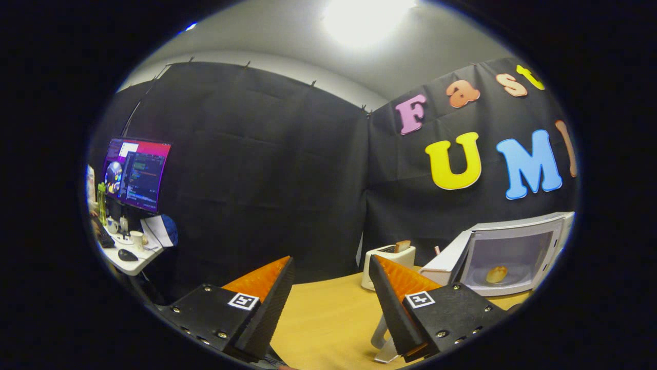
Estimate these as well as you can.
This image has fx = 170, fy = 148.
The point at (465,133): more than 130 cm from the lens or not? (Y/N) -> N
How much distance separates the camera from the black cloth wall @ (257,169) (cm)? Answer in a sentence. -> The camera is separated from the black cloth wall @ (257,169) by 78 cm.
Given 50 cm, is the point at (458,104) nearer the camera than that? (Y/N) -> N
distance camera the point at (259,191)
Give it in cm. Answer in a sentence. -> The z-distance from the camera to the point at (259,191) is 78 cm.
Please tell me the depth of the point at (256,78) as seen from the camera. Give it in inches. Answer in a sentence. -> Measured from the camera, the point at (256,78) is 30 in away.
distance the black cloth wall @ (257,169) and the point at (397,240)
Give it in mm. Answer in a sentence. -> The Euclidean distance from the black cloth wall @ (257,169) to the point at (397,240) measures 883 mm.
